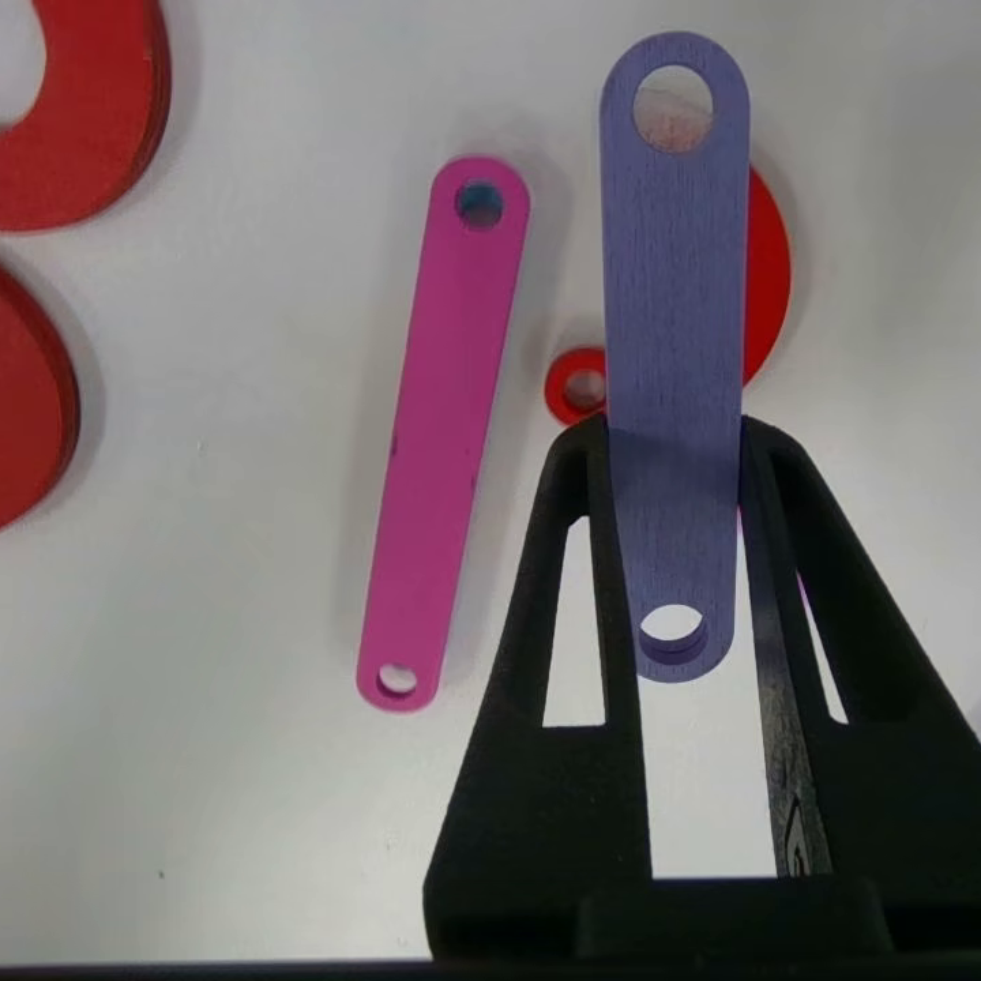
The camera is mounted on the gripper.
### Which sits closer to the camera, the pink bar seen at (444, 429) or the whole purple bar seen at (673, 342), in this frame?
the whole purple bar

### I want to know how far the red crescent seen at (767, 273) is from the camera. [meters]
~0.187 meters

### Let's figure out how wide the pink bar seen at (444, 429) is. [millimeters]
~20 millimeters

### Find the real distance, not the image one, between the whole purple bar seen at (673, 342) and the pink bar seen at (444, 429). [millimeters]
~83 millimeters

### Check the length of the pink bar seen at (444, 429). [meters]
~0.130 meters

